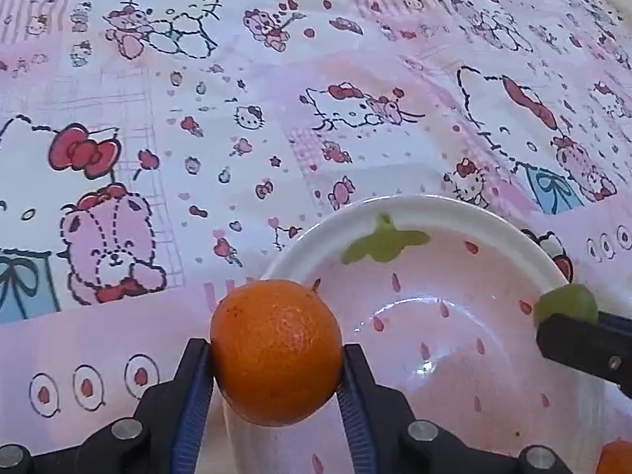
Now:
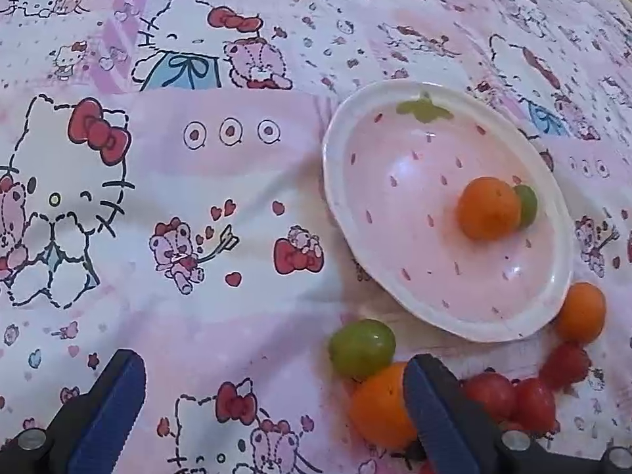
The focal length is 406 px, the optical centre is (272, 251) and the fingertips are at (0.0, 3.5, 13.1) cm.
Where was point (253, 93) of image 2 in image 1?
[109, 311]
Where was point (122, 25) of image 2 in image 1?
out of view
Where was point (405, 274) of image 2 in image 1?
out of view
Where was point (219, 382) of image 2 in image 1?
out of view
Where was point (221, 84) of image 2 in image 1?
[60, 304]
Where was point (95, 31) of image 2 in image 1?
out of view
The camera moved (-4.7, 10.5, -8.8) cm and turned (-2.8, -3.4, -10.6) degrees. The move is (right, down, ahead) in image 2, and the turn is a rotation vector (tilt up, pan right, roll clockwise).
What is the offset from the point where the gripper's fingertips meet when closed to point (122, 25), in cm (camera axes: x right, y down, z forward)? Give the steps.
Match in image 1: out of view, so can't triangulate
Depth by eye ~ 25.1 cm
Right of the camera ~ -11.1 cm
Down from the camera ~ -16.7 cm
From the fingertips = (right, down, depth) - fingertips = (-11.1, -16.7, 25.1) - (0.0, 3.5, 13.1) = (-11.1, -20.2, 12.0) cm
Between the fingers? no
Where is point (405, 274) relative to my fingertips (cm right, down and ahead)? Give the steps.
Match in image 1: out of view, so can't triangulate
Depth by eye ~ 23.0 cm
Right of the camera ~ 7.9 cm
Down from the camera ~ 1.3 cm
From the fingertips = (right, down, depth) - fingertips = (7.9, 1.3, 23.0) - (0.0, 3.5, 13.1) = (7.9, -2.2, 9.9) cm
Between the fingers? no
